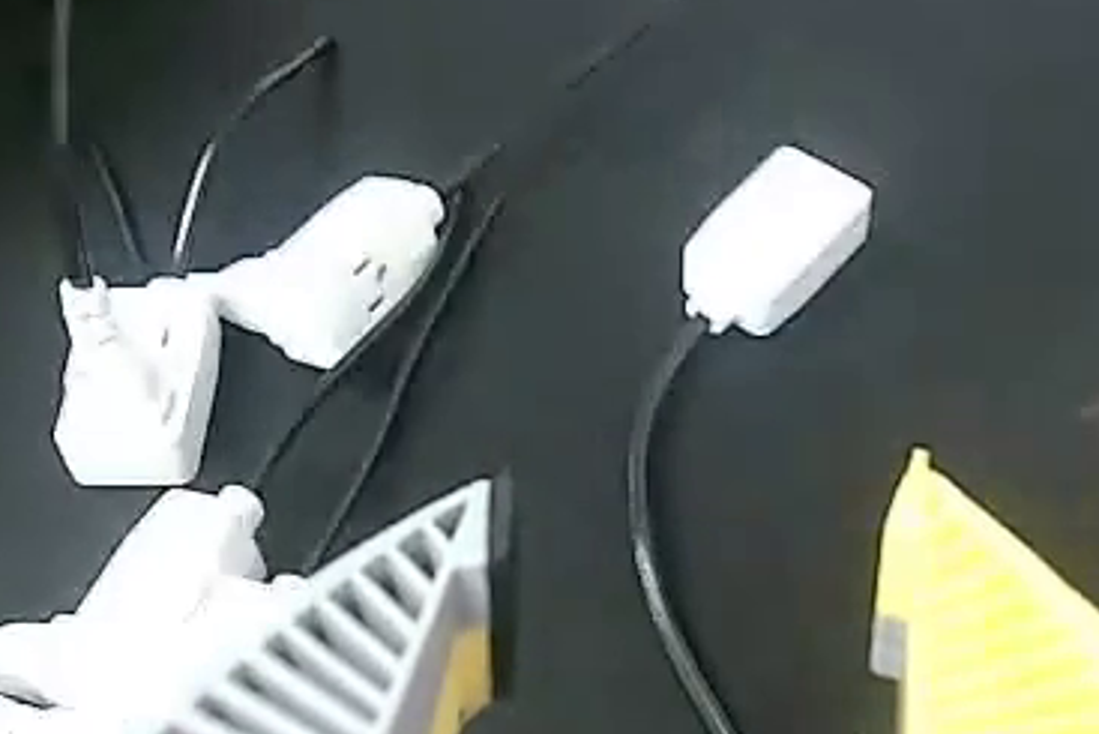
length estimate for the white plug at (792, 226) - 5 centimeters
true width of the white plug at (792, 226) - 3 centimeters
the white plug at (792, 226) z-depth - 33 centimeters
